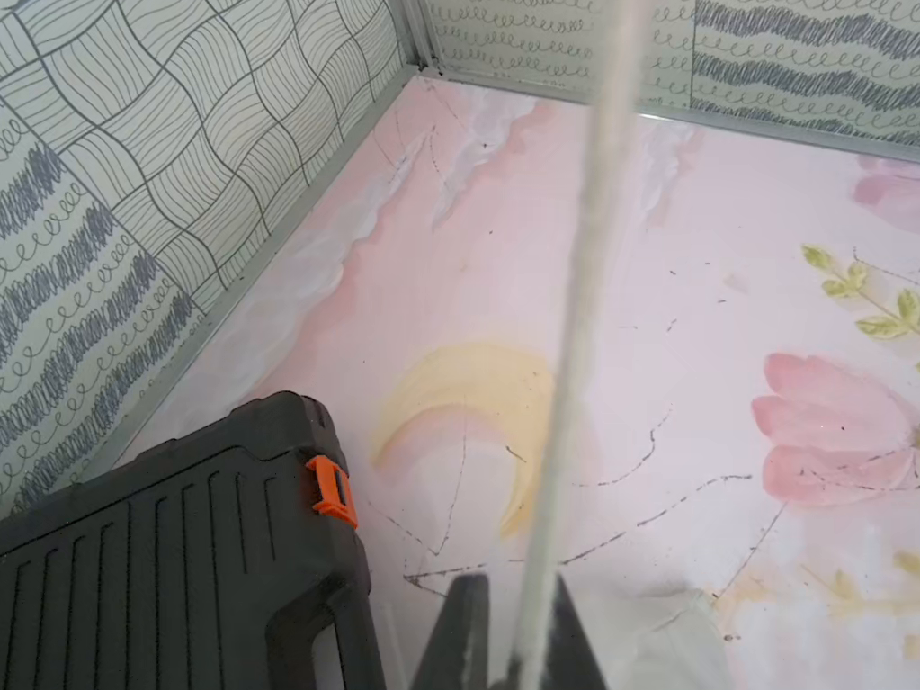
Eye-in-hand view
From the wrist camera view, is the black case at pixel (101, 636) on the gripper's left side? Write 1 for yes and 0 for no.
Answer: 1
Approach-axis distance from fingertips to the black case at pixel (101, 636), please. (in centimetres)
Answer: About 15.0 cm along the axis.
